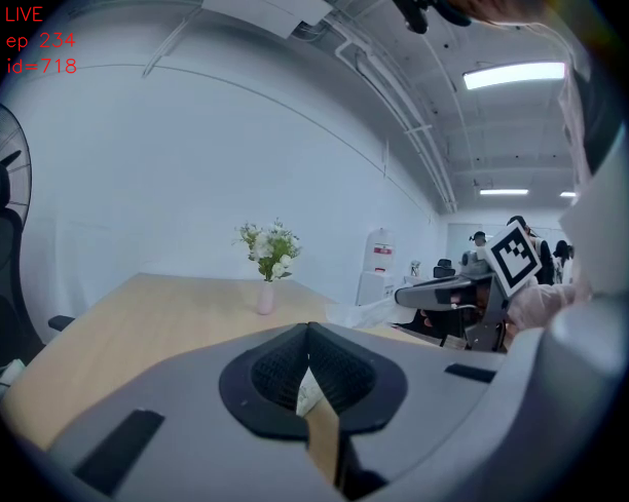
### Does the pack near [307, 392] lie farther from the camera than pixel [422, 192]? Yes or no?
No.

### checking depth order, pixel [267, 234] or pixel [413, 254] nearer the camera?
pixel [267, 234]

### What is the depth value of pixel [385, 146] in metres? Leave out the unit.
1.87

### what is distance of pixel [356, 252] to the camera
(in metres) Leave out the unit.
1.57

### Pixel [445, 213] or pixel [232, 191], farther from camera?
pixel [445, 213]

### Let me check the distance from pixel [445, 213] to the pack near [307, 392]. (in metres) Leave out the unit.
5.77

